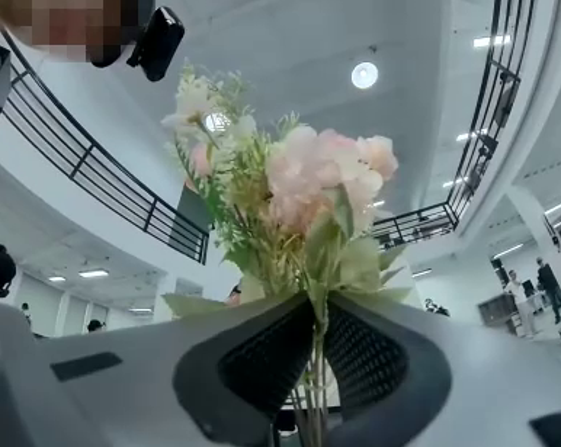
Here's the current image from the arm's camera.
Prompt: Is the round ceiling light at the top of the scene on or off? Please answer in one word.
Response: On

Prompt: distance camera the blooms at pixel (294, 186)
Response: approximately 0.11 meters

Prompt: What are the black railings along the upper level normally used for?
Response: Preventing people from falling

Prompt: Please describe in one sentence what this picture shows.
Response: A bunch of pale pink and white flowers with green leaves stands between dark gripper jaws in a large white indoor space with curved, railed balconies above.

Prompt: What is the depth value of the point at (227, 13)?
Response: approximately 2.81 meters

